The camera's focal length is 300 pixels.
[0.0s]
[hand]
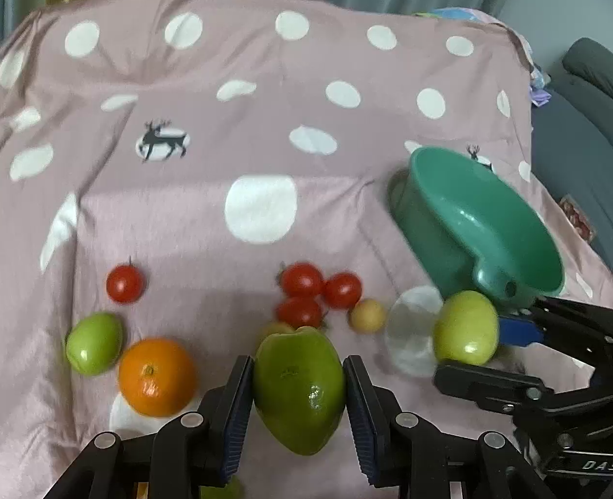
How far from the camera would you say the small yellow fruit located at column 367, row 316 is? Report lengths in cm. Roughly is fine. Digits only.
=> 21
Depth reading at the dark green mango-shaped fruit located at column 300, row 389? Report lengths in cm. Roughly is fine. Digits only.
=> 9
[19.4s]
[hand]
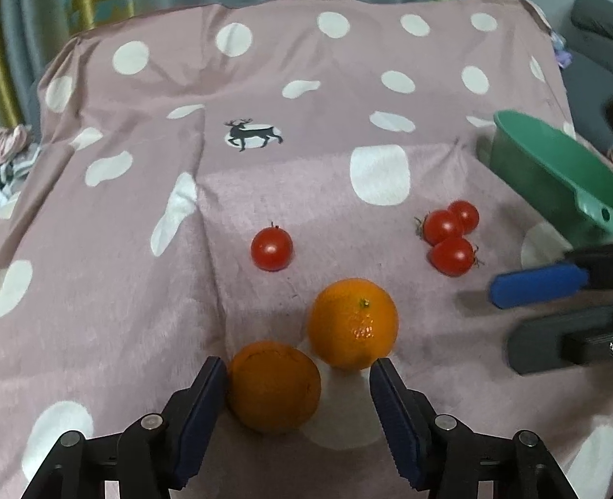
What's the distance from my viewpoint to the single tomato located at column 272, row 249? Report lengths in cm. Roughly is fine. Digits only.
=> 19
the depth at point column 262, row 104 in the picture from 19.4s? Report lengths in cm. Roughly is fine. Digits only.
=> 43
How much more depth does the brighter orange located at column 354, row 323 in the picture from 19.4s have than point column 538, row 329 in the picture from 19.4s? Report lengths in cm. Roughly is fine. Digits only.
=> 6
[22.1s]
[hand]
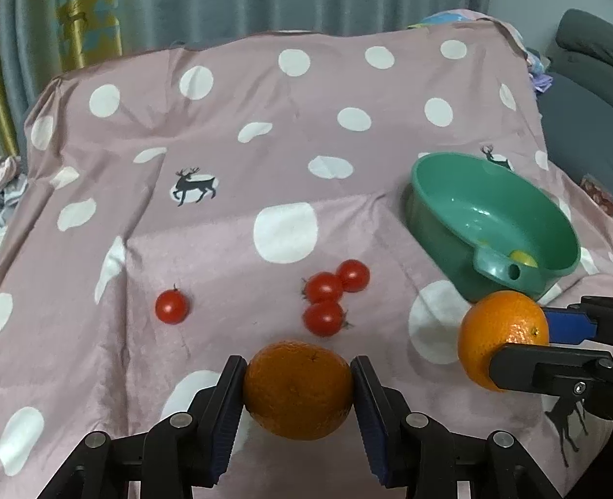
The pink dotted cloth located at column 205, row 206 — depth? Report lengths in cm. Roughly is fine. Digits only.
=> 35
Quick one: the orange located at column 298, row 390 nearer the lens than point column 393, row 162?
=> Yes.
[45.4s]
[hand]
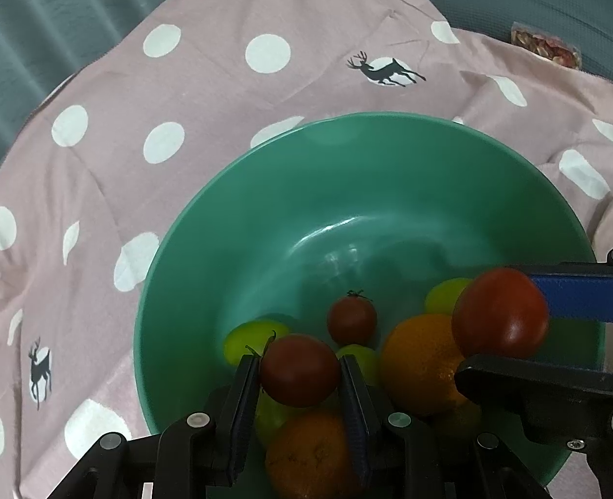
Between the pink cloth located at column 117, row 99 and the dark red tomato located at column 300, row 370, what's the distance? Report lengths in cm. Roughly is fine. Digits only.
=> 48
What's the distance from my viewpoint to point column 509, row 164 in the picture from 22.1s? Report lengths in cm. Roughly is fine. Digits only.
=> 53
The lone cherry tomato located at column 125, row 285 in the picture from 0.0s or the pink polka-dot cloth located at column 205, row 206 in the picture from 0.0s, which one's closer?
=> lone cherry tomato
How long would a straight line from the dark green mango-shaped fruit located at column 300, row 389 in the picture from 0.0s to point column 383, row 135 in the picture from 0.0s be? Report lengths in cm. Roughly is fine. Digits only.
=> 47
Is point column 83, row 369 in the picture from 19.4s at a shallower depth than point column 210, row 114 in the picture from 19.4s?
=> Yes.
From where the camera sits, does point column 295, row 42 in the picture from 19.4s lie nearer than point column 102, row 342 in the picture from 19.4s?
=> No.
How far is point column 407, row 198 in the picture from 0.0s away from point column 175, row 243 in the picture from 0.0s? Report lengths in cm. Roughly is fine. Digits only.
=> 21
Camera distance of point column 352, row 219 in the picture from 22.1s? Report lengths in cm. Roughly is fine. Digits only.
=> 31
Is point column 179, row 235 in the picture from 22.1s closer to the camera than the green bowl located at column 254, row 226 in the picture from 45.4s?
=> No.
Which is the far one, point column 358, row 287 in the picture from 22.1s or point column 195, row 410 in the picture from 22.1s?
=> point column 358, row 287 in the picture from 22.1s
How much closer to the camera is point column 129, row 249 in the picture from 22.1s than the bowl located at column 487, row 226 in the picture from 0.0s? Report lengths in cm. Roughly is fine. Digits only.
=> 9
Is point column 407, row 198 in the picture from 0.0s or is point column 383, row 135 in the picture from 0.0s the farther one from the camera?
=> point column 383, row 135 in the picture from 0.0s
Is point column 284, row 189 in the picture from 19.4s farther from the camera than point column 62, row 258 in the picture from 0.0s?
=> Yes.
